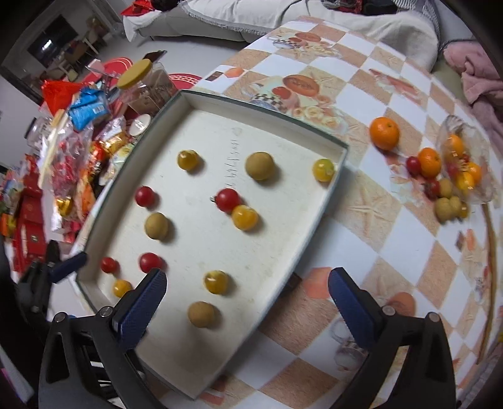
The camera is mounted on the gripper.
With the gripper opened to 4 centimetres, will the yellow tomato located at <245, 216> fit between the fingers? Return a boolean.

true

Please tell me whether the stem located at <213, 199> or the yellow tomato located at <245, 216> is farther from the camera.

The stem is further away.

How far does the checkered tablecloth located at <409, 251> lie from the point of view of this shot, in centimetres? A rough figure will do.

It's 15 centimetres away.

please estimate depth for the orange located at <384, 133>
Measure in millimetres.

153 millimetres, roughly.

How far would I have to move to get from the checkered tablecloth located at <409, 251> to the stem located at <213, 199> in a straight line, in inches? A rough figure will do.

~9 inches

